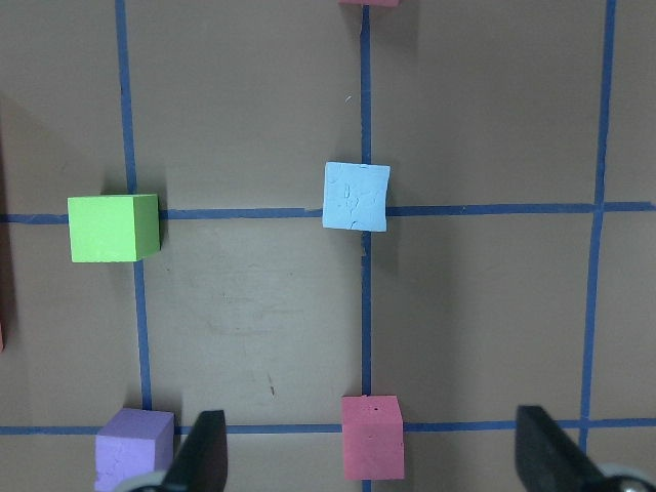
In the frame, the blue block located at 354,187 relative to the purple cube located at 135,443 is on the right.
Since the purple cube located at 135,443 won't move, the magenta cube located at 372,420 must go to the left in the image to meet it.
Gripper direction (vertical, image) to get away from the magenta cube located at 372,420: up.
